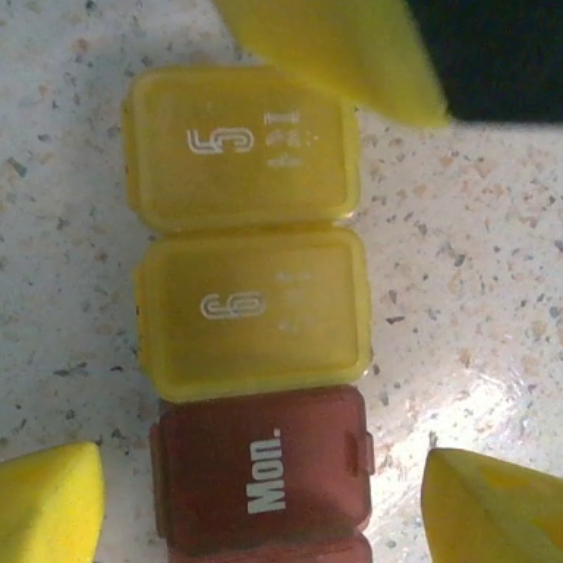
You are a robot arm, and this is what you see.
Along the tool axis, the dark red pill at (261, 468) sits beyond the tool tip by 0.3 in.
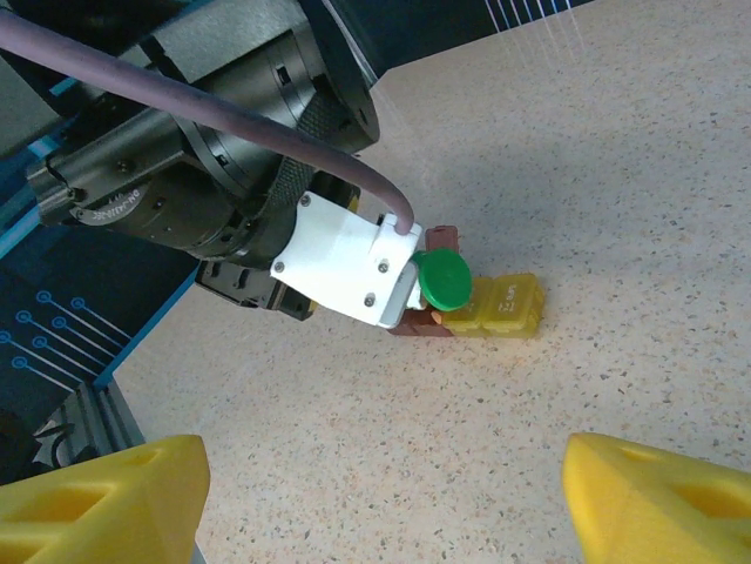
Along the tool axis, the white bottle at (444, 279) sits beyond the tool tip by 6.5 in.
